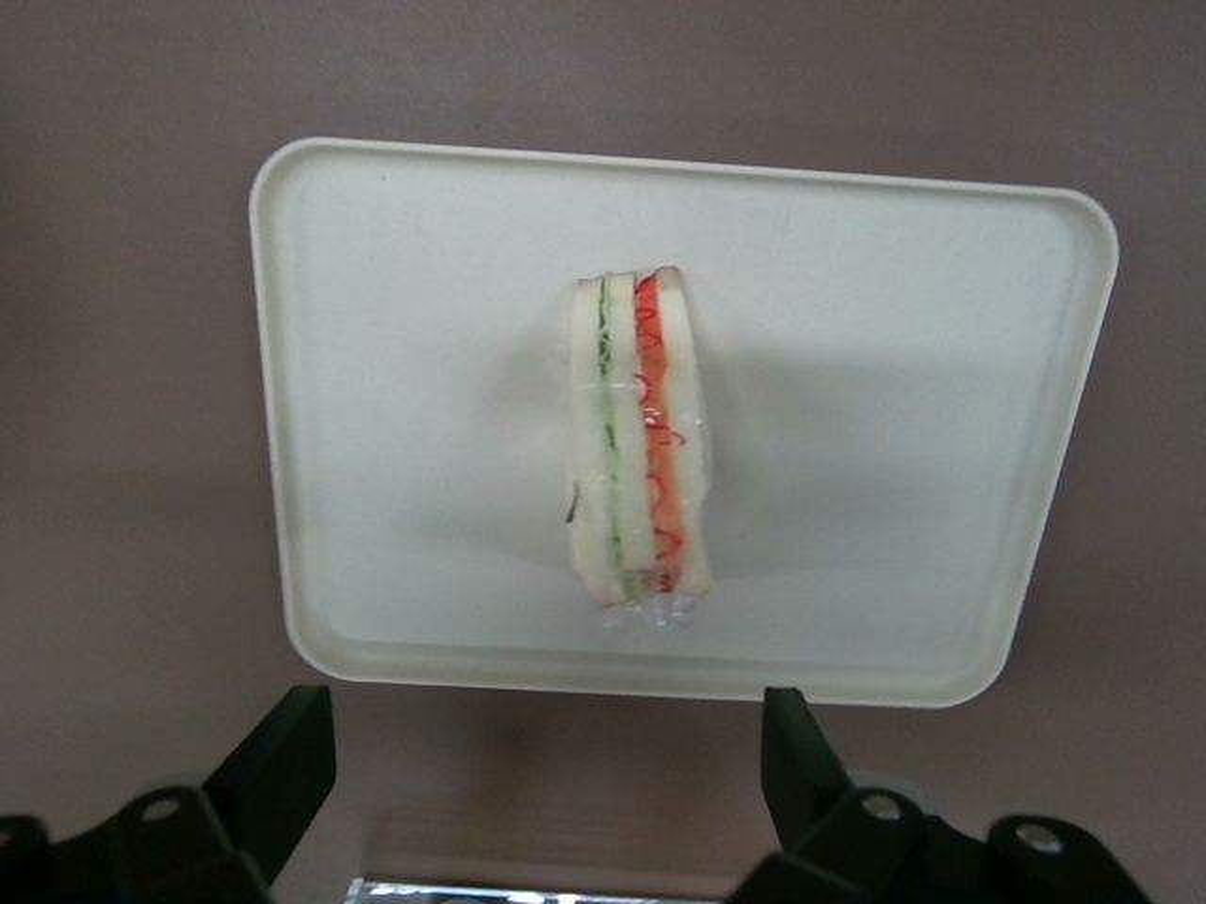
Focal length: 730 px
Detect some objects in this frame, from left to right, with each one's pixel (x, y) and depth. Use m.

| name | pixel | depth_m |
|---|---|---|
| wrapped sandwich | [639, 466] | 0.296 |
| white tray | [896, 370] | 0.341 |

